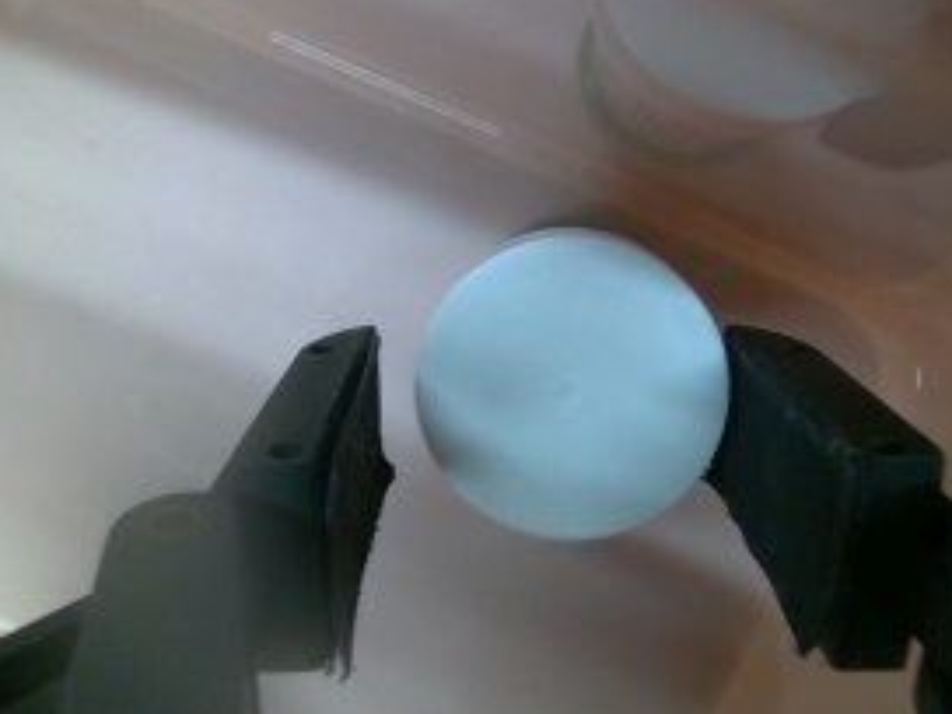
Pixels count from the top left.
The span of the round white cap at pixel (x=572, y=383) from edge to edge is 4cm.
